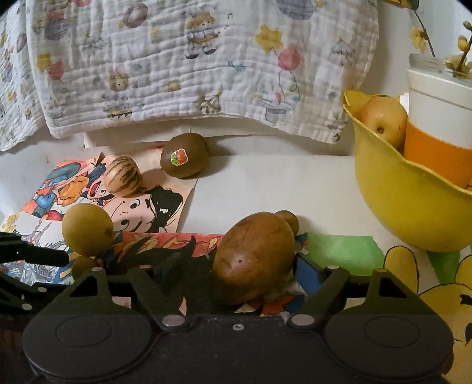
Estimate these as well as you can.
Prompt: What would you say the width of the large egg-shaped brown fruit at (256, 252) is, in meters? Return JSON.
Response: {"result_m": 0.050}

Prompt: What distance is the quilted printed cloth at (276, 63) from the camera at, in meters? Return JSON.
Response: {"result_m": 0.193}

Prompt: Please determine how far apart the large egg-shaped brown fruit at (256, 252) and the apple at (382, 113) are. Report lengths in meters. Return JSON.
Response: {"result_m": 0.170}

